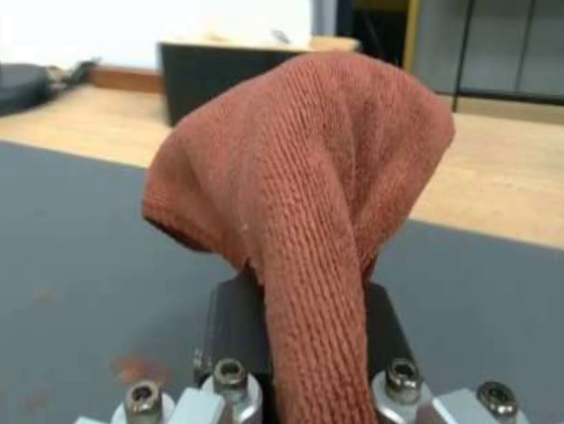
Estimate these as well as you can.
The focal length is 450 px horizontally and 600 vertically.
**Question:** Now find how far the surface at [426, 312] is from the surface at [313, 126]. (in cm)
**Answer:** Around 21.5 centimeters, point to point.

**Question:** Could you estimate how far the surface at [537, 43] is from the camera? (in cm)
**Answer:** Roughly 216.2 centimeters.

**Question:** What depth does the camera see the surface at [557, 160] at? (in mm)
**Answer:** Depth: 495 millimeters.

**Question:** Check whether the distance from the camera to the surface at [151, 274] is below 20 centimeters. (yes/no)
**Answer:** no

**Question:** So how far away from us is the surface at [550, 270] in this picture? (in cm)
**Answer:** I'd estimate 34.0 centimeters.

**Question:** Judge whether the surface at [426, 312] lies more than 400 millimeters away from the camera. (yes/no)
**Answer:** no

